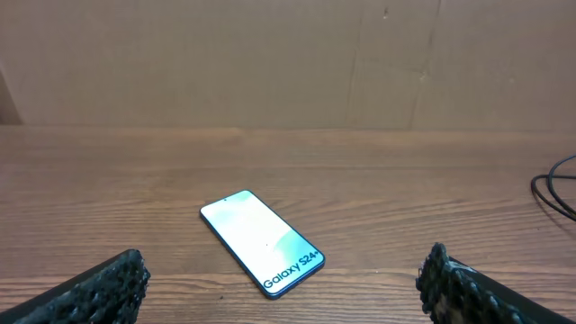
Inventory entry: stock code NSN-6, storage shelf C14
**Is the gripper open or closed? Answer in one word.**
Open

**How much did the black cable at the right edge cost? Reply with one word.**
Unknown

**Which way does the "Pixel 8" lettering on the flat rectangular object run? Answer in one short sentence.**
The lettering on it says Galaxy S24, not Pixel 8.

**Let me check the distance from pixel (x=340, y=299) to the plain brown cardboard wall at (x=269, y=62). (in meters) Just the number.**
0.433

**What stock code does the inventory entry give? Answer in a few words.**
Stock code NSN-6

